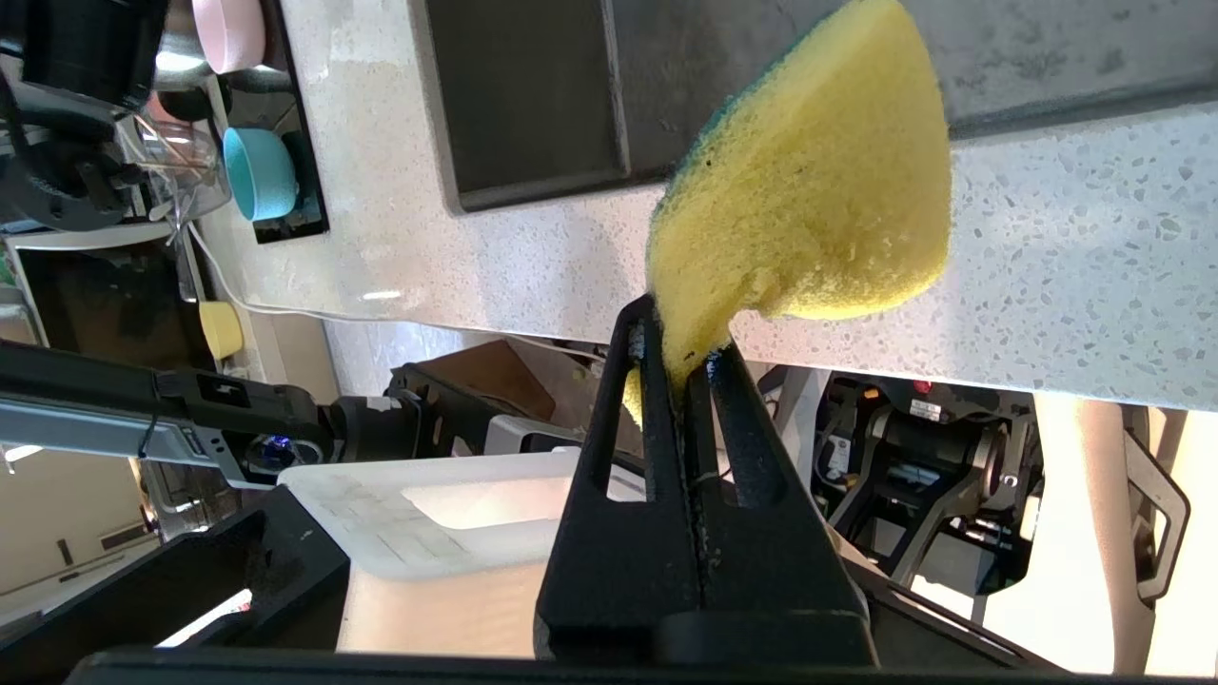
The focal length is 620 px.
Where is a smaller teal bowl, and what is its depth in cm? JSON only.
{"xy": [260, 167], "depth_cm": 79.5}
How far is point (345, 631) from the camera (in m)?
0.274
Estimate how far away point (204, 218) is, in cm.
128.9
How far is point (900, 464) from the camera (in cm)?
106.0
